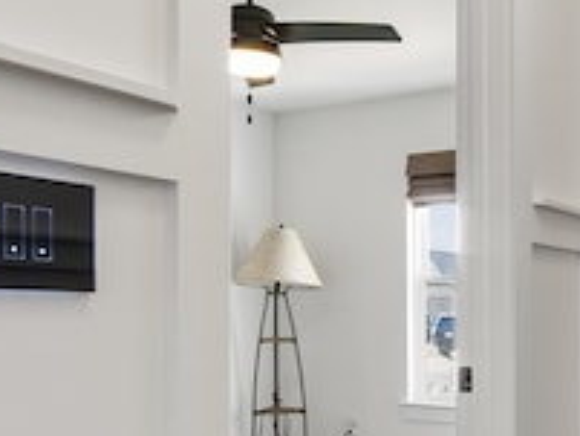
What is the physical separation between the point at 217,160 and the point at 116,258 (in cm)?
20

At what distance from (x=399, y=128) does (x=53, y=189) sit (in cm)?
448

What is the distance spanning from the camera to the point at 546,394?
205 cm

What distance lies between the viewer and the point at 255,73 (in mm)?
3491

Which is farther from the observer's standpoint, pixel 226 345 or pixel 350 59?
pixel 350 59

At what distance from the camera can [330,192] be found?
18.9 ft

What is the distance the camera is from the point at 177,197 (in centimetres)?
121

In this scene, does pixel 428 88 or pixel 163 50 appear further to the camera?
pixel 428 88

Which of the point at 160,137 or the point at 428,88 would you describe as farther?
the point at 428,88

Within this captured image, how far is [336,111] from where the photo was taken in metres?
5.76

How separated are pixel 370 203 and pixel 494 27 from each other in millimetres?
3558

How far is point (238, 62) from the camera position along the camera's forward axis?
3.41 m

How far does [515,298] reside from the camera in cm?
193

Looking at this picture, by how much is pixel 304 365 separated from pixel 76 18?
480 cm

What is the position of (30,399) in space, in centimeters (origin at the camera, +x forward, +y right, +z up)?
(105, -27, -20)

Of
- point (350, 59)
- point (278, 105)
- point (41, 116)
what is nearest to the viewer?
point (41, 116)

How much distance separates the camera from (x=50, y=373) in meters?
1.07

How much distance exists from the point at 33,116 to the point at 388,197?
4483 millimetres

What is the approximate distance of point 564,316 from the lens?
7.07 ft

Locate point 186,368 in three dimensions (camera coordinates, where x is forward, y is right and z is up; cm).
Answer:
(119, -12, -19)

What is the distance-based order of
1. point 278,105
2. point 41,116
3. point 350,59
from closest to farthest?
point 41,116
point 350,59
point 278,105

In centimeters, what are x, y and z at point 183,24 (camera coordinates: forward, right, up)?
(123, -12, 24)

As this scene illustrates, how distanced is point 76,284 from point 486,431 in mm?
1136
